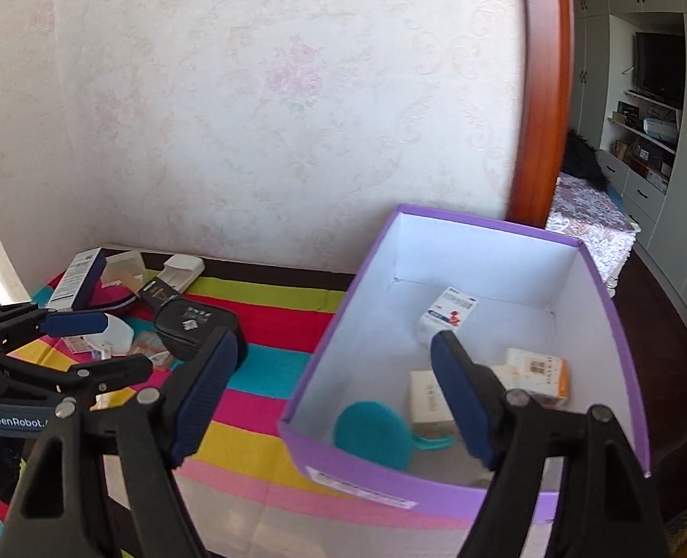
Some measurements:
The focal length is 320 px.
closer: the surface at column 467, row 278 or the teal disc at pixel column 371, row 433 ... The teal disc at pixel column 371, row 433
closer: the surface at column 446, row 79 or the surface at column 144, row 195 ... The surface at column 446, row 79
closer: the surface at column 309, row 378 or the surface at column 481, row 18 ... The surface at column 309, row 378
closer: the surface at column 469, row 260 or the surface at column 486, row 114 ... The surface at column 486, row 114
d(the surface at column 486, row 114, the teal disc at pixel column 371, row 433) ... 34 centimeters
